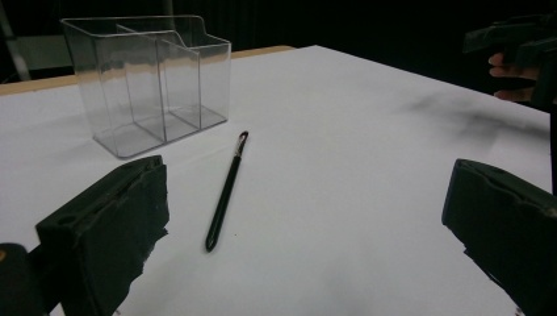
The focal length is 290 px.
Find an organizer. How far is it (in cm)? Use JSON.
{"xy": [151, 63], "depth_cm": 22.7}
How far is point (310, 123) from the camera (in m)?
0.354
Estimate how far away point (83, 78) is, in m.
0.228
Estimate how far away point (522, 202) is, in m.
0.065
